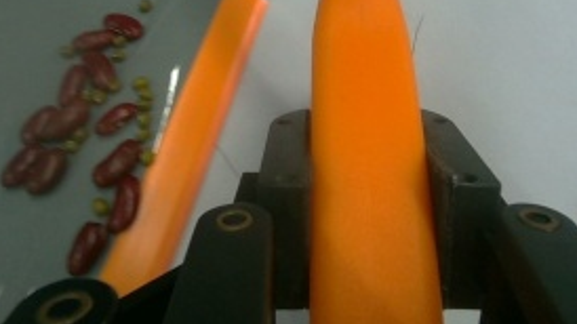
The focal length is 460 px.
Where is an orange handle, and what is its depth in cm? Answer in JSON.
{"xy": [375, 306], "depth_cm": 7.2}
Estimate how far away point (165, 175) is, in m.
0.148
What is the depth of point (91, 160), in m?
0.154
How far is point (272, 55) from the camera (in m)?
0.177
